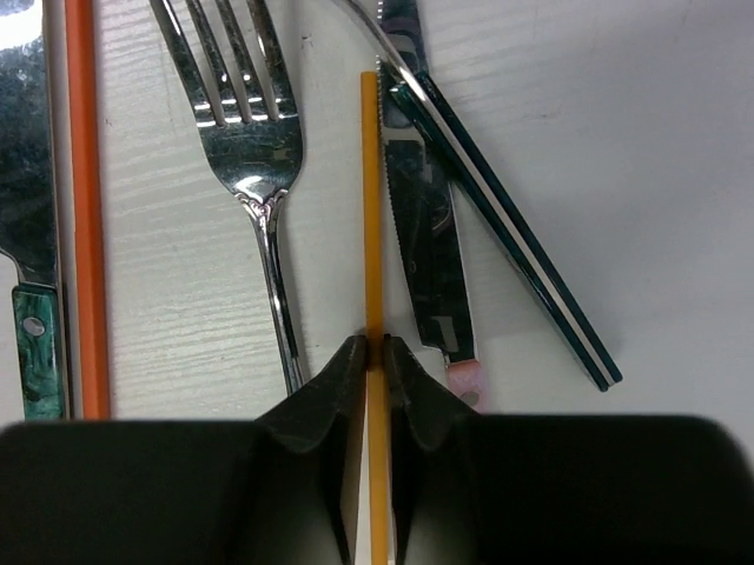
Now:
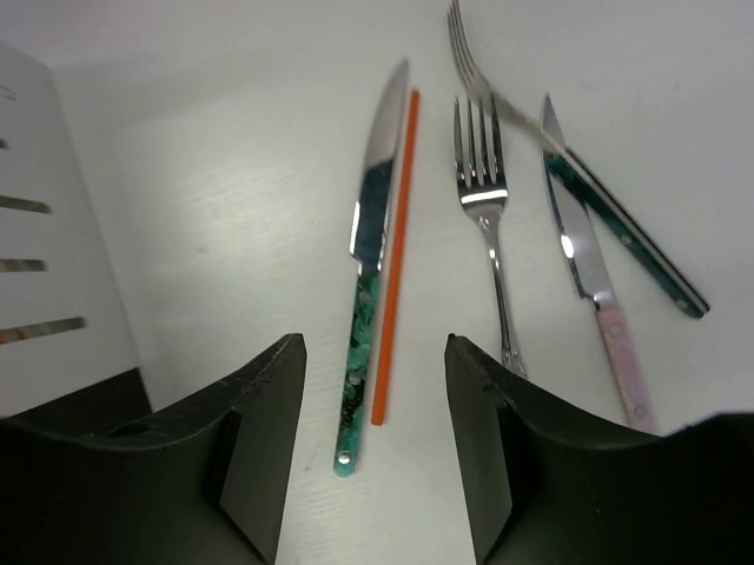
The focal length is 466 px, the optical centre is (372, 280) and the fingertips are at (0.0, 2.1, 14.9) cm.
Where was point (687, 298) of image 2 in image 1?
[589, 361]
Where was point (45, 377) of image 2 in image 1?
out of view
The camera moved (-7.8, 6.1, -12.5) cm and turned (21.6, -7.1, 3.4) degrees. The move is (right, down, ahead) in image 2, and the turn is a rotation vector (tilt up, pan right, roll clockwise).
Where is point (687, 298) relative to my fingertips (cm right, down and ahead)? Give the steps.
Same point in image 1: (589, 361)
Lens distortion: small
Without the rotation = (589, 361) rotated by (-21.6, 7.1, -3.4) degrees = (718, 561)
Disparity in y = 561 − 298 = 263 px
Pixels from centre = 561 − 280 = 281 px
Depth = (focal length × move down − pixels from centre × move ahead) / disparity = (466 × 6.1 − 281 × (-12.5)) / 263 = (2842.6 − (-3512.5)) / 263 = 6355.1 / 263 = 24.2 cm
Right of the camera ≈ 16.6 cm
Down from the camera ≈ 0.9 cm
From the fingertips = (right, down, depth) − fingertips = (16.6, 0.9, 24.2) − (0.0, 2.1, 14.9) = (16.6, -1.2, 9.3) cm
If I closed now, would that point be between the fingertips? no
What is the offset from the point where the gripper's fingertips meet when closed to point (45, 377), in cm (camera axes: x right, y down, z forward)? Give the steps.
Same point in image 1: out of view, so can't triangulate
Depth ≈ 20.2 cm
Right of the camera ≈ -14.4 cm
Down from the camera ≈ 4.3 cm
From the fingertips = (right, down, depth) − fingertips = (-14.4, 4.3, 20.2) − (0.0, 2.1, 14.9) = (-14.4, 2.2, 5.3) cm
If I closed now, would that point be between the fingertips? no
